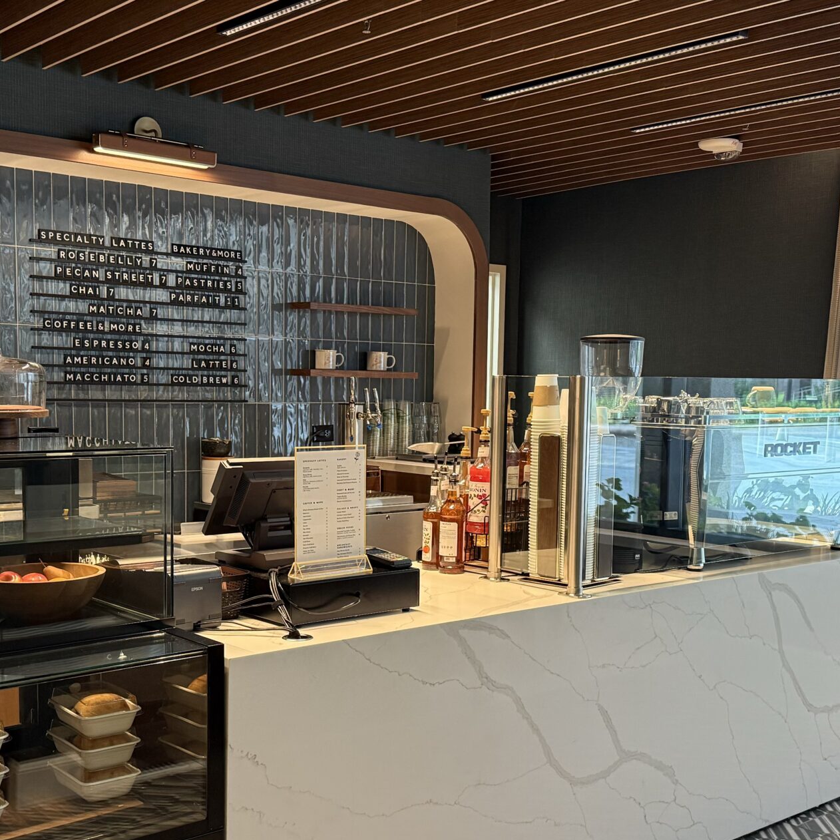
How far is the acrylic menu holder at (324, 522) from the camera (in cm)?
299.6
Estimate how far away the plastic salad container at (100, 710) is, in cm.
237.7
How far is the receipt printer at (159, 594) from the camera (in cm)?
270.7
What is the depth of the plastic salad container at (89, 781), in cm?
242.0
